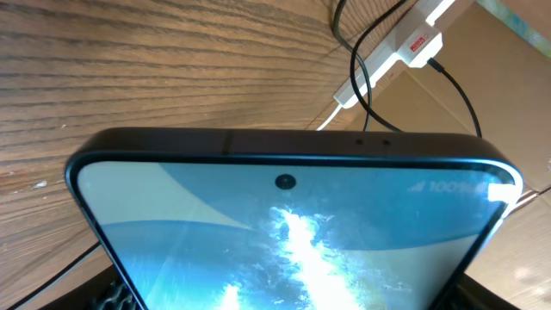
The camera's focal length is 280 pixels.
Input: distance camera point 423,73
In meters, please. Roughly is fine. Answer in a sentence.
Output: Along the camera's viewing axis, point 423,73 is 0.75 m out.
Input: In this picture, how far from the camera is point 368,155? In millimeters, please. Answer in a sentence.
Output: The depth of point 368,155 is 47 mm.
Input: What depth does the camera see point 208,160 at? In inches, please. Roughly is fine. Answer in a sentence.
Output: From the lens, point 208,160 is about 2 in away.
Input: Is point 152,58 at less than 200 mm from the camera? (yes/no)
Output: yes
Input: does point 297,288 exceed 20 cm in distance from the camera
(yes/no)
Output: no
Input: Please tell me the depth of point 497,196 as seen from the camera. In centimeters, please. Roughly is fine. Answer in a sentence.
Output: Measured from the camera, point 497,196 is 5 cm away.
